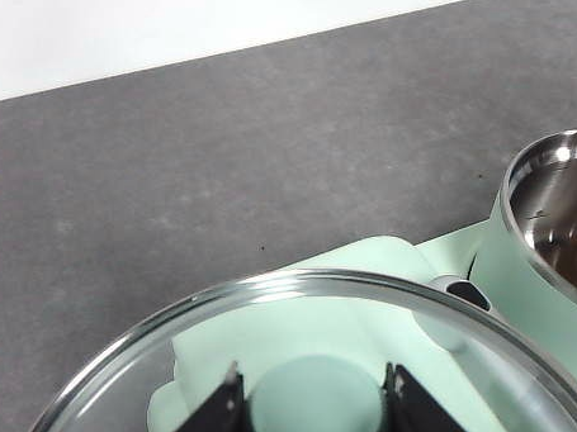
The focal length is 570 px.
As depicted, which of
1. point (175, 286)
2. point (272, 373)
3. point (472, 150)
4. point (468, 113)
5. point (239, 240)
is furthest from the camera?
point (468, 113)

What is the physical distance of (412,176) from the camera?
21.22 inches

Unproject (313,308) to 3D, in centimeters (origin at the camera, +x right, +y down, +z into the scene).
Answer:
(0.8, 3.0, 18.7)

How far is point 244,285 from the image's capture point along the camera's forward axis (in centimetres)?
18.5

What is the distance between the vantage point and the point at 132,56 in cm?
62.9

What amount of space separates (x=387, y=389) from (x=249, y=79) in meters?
0.567

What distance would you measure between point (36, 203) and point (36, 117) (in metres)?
0.122

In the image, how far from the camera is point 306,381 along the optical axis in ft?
0.369

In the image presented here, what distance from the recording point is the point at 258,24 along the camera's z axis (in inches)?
26.31

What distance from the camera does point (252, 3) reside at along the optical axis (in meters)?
0.647

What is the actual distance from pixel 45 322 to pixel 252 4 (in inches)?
15.93

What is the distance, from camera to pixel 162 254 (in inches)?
18.47

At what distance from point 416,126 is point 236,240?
0.236 metres

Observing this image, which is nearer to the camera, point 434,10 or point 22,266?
point 22,266

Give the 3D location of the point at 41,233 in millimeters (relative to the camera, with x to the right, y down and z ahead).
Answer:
(-201, 15, 482)

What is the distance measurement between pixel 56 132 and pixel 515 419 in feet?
1.705

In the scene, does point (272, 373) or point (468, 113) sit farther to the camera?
point (468, 113)

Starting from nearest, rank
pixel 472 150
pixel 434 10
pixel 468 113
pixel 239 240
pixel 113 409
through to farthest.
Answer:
pixel 113 409
pixel 239 240
pixel 472 150
pixel 468 113
pixel 434 10

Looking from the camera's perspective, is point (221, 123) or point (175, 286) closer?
point (175, 286)

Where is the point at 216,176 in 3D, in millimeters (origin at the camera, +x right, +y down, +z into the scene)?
(-66, -36, 532)

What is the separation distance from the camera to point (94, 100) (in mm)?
606

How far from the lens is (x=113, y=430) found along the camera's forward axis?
0.161m

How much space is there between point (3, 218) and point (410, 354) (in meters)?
0.419
